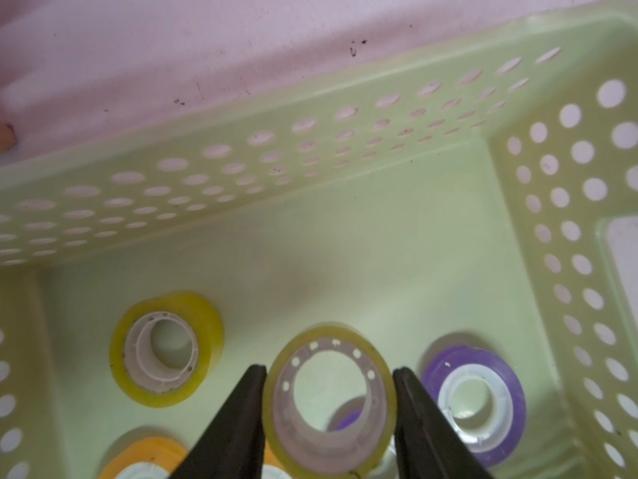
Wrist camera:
Prompt: How wide is the yellow tape roll at (155, 384), for grasping purposes?
[a] 22 millimeters
[b] 48 millimeters
Response: [b] 48 millimeters

